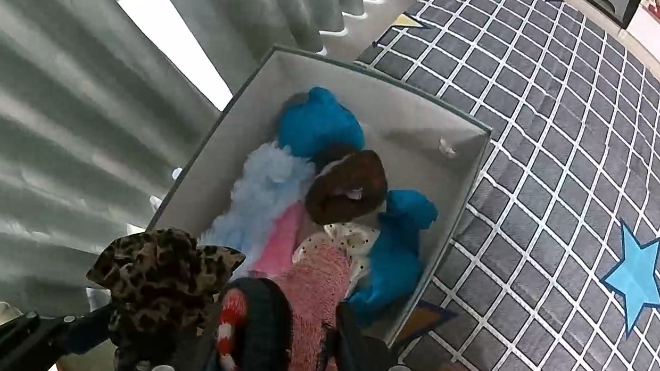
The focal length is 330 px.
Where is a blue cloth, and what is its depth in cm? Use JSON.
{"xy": [318, 123], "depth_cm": 28.4}
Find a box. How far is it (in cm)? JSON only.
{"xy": [430, 147], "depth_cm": 27.2}
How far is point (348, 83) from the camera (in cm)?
26.1
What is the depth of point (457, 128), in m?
0.22
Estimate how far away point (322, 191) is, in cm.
24.7
